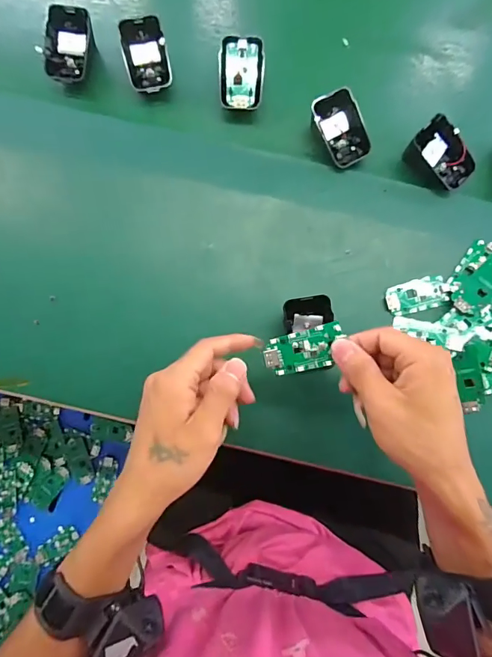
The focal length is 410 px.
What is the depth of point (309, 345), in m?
0.316
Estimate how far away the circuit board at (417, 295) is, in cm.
41.1
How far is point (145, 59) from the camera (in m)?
0.413
